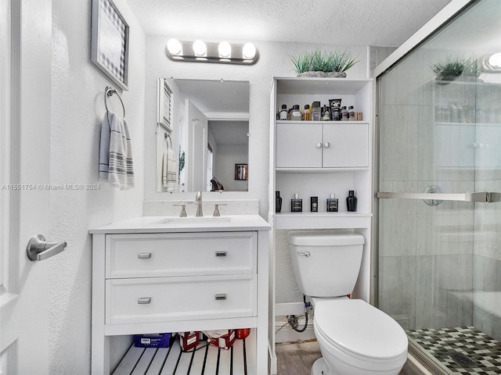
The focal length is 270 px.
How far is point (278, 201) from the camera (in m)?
1.913
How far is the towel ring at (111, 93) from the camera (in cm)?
143.7
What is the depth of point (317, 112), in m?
1.893
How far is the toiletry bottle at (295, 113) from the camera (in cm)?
186.9
